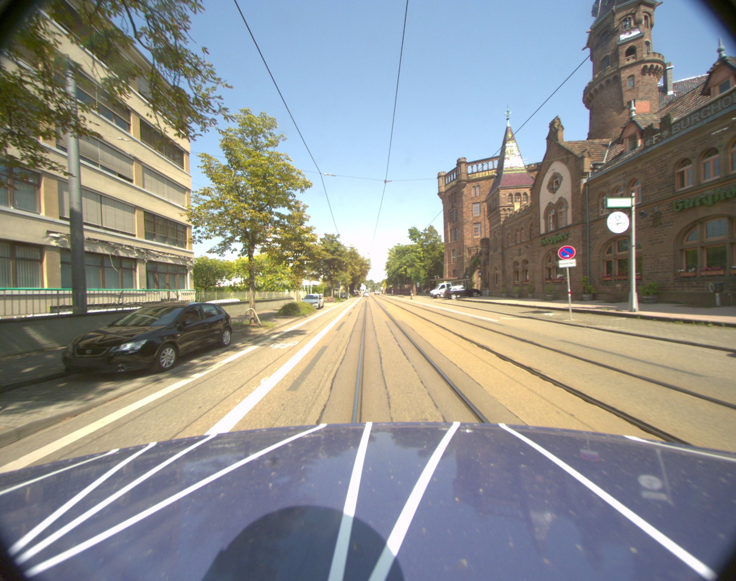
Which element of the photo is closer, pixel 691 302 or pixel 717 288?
pixel 717 288

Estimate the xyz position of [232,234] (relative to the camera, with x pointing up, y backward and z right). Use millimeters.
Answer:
(2637, -11504, -6093)

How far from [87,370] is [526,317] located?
16.9m

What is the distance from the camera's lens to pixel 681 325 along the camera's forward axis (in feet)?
29.2

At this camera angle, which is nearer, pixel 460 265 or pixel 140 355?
pixel 140 355

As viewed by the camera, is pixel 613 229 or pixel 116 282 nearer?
pixel 613 229

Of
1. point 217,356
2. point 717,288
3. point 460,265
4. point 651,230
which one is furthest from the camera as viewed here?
point 460,265

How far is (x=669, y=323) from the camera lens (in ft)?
30.2

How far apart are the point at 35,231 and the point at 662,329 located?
29426 mm

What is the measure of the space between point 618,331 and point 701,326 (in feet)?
6.72

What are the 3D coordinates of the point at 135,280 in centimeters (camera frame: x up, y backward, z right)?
(103, -2052, -1863)

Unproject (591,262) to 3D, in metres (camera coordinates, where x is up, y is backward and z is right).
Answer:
(2.01, -16.97, 14.61)

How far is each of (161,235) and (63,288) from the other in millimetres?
8768

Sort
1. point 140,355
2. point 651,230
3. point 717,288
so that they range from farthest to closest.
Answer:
point 651,230
point 717,288
point 140,355

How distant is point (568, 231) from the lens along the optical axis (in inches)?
722

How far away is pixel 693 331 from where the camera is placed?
833cm

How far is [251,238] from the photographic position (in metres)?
11.8

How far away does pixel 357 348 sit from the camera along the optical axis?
302 inches

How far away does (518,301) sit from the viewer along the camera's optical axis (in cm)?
2297

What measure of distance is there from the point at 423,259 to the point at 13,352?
75.3m

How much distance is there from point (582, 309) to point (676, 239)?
4.94 m

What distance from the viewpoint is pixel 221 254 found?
42.5 feet

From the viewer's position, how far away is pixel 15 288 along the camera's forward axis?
530 inches
